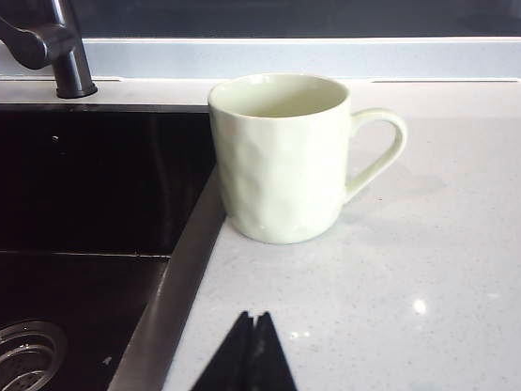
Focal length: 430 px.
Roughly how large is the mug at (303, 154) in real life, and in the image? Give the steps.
Physical size ≈ 12.3 cm
Edge pixels: (218, 168), (407, 138)
Size in pixels = √((407 - 218)² + (168 - 138)²) = 191 px
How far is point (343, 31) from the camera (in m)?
0.583
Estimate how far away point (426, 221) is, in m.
0.300
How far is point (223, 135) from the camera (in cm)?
24.9
